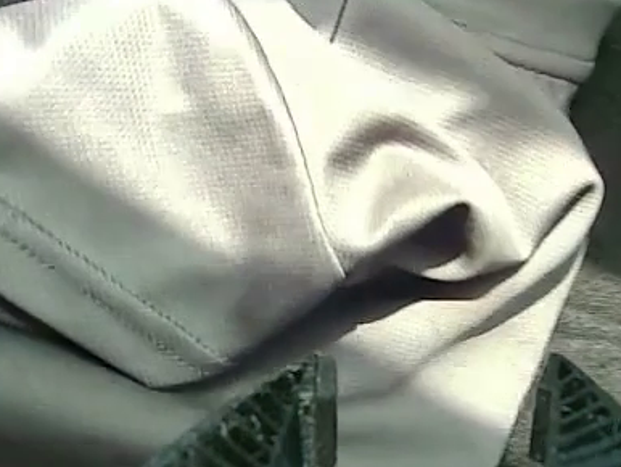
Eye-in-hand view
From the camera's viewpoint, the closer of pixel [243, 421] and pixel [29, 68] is pixel [243, 421].
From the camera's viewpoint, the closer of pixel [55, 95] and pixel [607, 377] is pixel [55, 95].
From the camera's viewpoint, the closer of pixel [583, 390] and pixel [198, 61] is pixel [583, 390].
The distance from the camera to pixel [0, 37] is 18.6 cm.
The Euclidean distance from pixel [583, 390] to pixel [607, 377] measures 13.8 cm.
